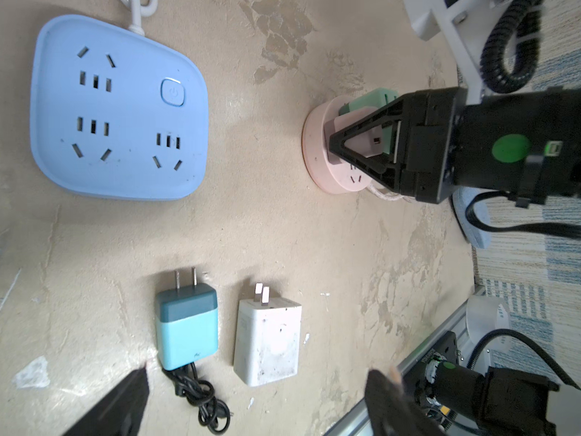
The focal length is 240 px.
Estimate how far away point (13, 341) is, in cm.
14.1
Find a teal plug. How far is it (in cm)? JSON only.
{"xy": [187, 306], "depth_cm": 16.8}
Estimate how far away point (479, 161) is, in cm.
15.4
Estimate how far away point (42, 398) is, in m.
0.150
